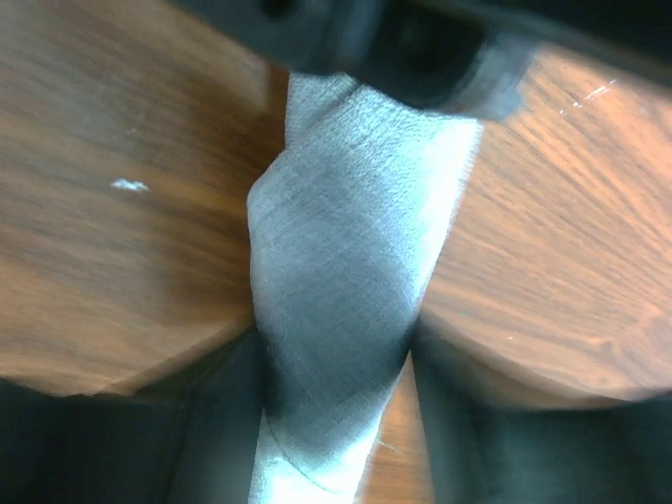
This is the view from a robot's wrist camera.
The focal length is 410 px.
Tell the distance of the fingers tips to the cloth at column 351, row 210. Spell it out.
Answer: Fifty-three millimetres
